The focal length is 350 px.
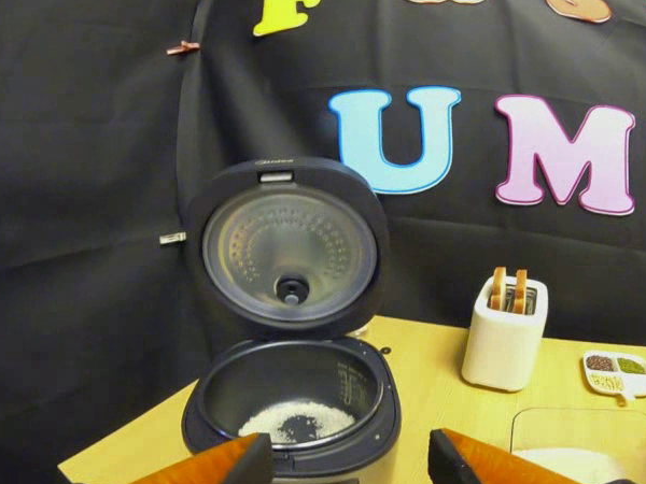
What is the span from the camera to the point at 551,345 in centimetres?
60.4

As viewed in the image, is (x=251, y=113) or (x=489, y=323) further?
(x=251, y=113)

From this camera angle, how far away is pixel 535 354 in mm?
457

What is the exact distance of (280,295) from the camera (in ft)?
1.413

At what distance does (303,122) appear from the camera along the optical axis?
0.897m

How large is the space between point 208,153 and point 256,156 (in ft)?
0.622

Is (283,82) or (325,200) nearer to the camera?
(325,200)

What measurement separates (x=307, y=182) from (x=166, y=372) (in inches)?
36.91

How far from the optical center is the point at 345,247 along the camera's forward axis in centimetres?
39.8

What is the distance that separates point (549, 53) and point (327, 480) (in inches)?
38.90

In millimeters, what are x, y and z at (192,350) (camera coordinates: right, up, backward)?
(-445, -395, -1039)

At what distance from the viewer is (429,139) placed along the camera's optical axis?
0.753 meters

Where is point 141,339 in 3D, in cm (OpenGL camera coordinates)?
(-54.4, -30.6, -87.9)

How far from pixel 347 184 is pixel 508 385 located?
46.1 cm

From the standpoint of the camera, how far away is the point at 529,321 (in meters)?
0.445

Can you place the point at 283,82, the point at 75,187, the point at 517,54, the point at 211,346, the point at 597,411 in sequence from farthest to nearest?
the point at 211,346
the point at 283,82
the point at 75,187
the point at 517,54
the point at 597,411

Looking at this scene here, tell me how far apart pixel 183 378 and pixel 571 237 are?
1.214 metres

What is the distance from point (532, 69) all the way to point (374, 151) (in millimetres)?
470

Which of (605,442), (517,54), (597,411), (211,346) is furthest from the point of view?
(211,346)

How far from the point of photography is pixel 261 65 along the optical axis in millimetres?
930

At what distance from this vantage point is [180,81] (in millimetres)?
956

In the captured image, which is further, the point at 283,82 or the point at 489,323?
the point at 283,82

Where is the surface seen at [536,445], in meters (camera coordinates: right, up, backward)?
(0.303, -0.323, -0.337)
